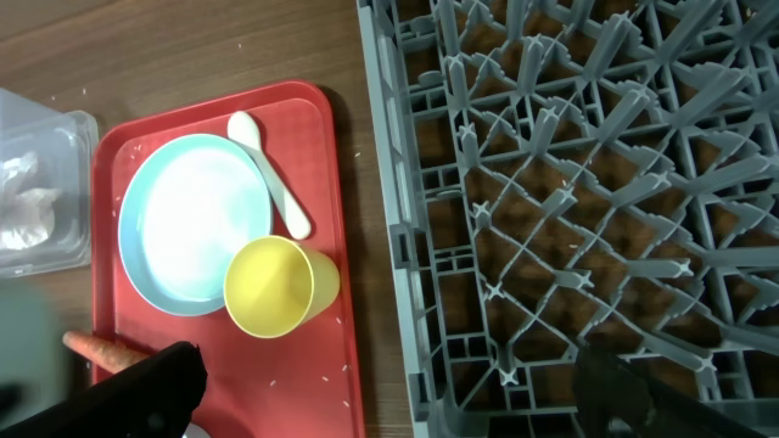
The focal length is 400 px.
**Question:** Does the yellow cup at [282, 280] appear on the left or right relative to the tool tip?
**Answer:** Left

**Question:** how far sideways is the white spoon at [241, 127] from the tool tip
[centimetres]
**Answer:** Left 14.9 centimetres

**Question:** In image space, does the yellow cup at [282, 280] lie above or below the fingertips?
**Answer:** Above

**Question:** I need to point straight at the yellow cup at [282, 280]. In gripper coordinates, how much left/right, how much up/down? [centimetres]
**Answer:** Left 9.5 centimetres, down 13.2 centimetres

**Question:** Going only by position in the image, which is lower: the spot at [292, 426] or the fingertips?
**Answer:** The spot at [292, 426]

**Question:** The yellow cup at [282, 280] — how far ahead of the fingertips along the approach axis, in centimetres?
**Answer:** Around 23.4 centimetres

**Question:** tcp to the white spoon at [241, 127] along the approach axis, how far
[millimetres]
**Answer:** Around 333 millimetres

